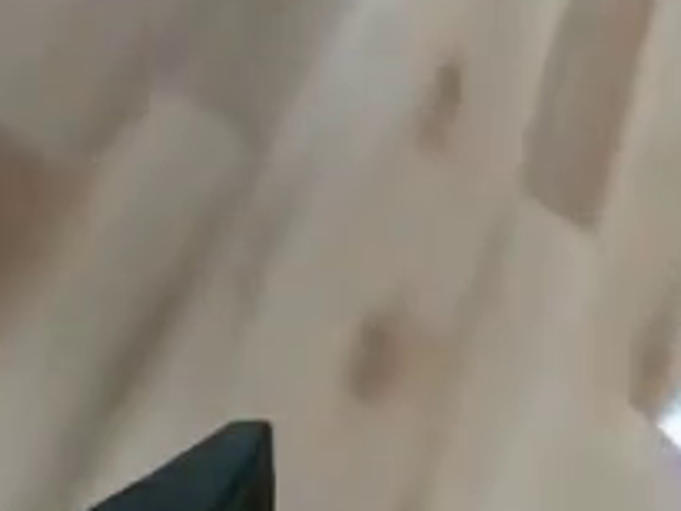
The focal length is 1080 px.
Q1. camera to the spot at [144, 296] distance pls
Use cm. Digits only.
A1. 34.8

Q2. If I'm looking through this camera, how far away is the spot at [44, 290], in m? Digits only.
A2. 0.337

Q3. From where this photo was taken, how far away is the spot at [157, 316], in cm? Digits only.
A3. 34.7

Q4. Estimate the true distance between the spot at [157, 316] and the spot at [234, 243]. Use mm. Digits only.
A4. 39

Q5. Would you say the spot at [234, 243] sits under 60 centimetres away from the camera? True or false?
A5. True

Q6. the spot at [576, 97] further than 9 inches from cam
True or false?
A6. True

